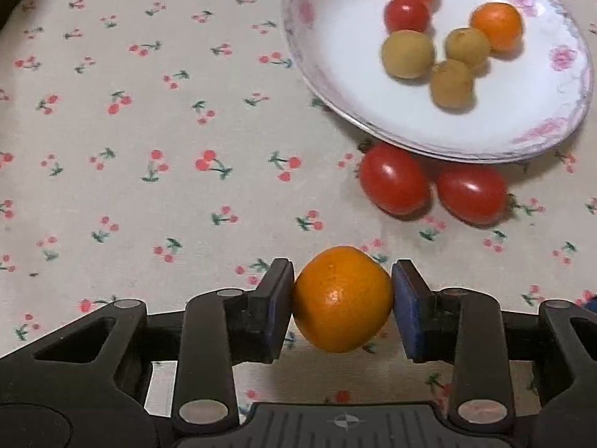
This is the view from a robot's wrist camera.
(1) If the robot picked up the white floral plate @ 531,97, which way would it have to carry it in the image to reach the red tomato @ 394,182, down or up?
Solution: down
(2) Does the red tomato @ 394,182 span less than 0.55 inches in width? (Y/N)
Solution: N
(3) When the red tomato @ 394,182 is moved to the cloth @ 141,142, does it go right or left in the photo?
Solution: left
